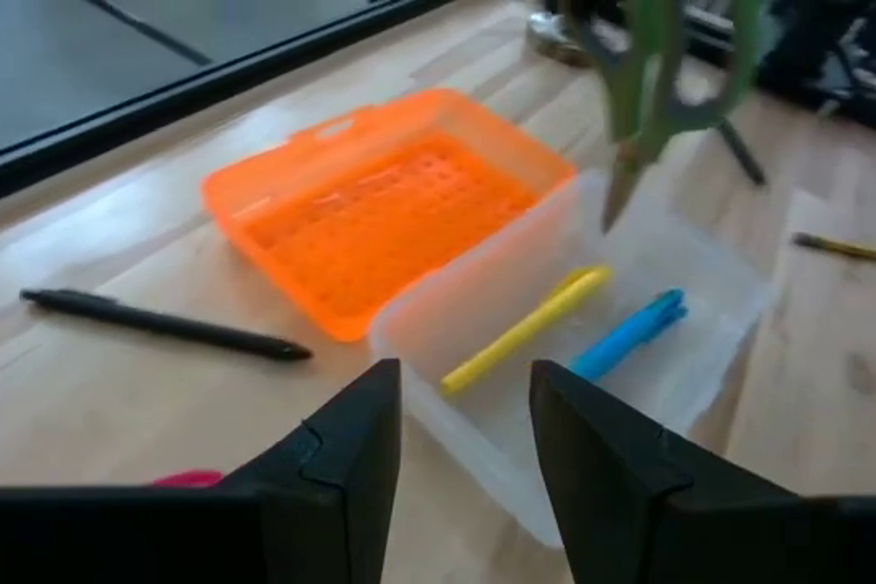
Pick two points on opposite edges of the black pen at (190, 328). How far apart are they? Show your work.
True span ≈ 14.5 cm
Endpoints: (22, 291), (310, 355)
Span in pixels = √((310 - 22)² + (355 - 291)²) = 295 px
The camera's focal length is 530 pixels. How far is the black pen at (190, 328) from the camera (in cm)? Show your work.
Depth = focal length × true span / span in pixels = 530 × 14.5 / 295 = 26.1 cm
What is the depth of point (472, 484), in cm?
23.5
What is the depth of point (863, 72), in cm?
58.0
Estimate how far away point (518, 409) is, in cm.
26.4
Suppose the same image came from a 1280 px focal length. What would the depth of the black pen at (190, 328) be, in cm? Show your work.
Depth = focal length × true span / span in pixels = 1280 × 14.5 / 295 = 62.9 cm
